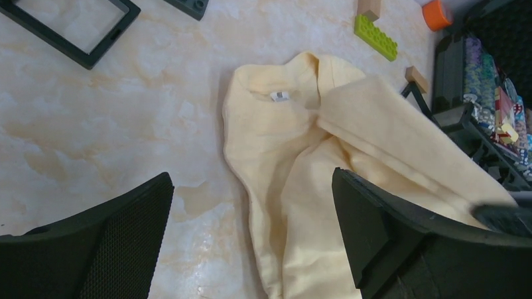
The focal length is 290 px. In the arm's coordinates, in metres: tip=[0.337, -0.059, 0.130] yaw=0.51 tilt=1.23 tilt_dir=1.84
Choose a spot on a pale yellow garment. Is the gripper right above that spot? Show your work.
Pale yellow garment: pixel (347, 126)
Where the gripper would land: (179, 195)
Offset right in the image ≈ 0.118 m
Offset up in the image ≈ 0.060 m
Image right, in the arm's axes = (cos(yaw), sin(yaw)) = (cos(0.51), sin(0.51)) = (0.873, 0.488)
Image up, in the arm's axes = (-sin(yaw), cos(yaw)) = (-0.488, 0.873)
Move = offset right × image right + offset up × image up = 0.118 × (0.873, 0.488) + 0.060 × (-0.488, 0.873) = (0.074, 0.110) m
Target = tip + move = (0.337, -0.059) + (0.074, 0.110) = (0.411, 0.051) m
Length of the move = √(0.074² + 0.110²) = 0.133 m
Lined up (within 0.02 m)? 0.133 ≥ 0.02, so no
